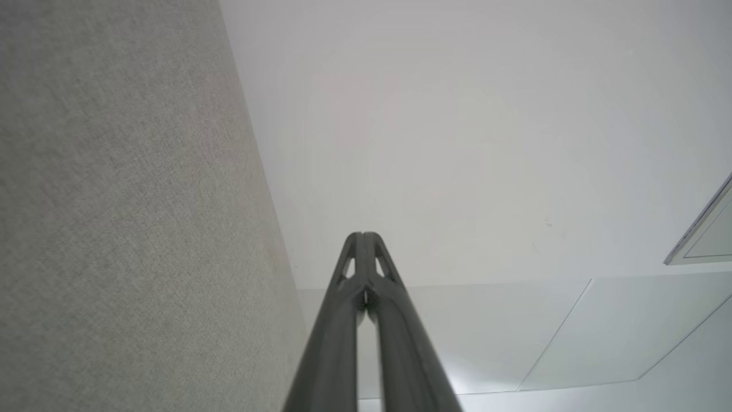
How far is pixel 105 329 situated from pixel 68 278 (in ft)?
0.12

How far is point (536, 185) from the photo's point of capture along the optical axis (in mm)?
526

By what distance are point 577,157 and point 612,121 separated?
7.5 centimetres

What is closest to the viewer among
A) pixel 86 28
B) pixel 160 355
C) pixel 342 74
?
pixel 86 28

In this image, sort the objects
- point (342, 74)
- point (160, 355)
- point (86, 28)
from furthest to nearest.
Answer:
point (342, 74), point (160, 355), point (86, 28)

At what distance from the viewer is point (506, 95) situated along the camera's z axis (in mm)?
439

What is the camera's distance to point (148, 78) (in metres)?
0.19

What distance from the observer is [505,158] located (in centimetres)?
49.6

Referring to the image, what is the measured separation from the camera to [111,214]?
15.4cm

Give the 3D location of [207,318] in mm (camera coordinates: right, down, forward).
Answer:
(-134, 103, 237)

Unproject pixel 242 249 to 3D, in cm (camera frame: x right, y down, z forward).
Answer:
(-13.4, 5.6, 30.8)

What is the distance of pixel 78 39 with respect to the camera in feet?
0.45

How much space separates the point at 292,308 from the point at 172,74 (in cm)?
40.0

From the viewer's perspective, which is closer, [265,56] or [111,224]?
[111,224]

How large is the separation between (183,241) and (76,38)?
0.14 meters

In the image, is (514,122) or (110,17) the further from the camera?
(514,122)

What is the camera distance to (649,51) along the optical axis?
15.53 inches

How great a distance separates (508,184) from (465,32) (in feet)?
0.92

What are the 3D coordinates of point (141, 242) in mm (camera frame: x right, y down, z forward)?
(-141, 28, 174)

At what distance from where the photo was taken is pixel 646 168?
49.6 centimetres

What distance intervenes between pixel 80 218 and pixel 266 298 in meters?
0.26

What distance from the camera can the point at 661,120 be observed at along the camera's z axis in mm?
447

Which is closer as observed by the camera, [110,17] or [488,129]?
[110,17]
